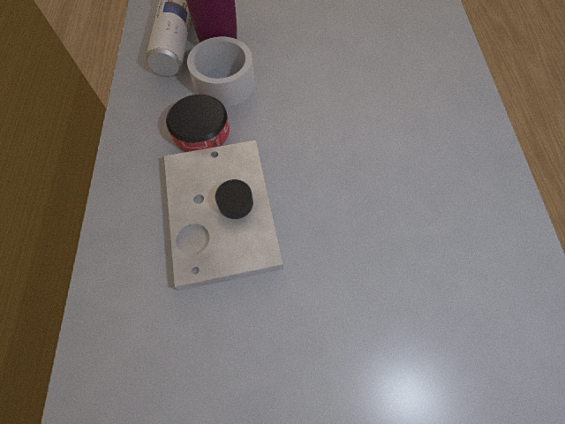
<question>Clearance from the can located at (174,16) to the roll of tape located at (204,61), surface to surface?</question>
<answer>1.9 cm.</answer>
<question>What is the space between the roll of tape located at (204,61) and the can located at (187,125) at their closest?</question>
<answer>0.8 cm.</answer>
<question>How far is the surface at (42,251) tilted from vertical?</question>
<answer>0 deg.</answer>
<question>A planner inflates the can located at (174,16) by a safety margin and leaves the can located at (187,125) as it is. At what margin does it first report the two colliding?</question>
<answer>7.1 cm.</answer>
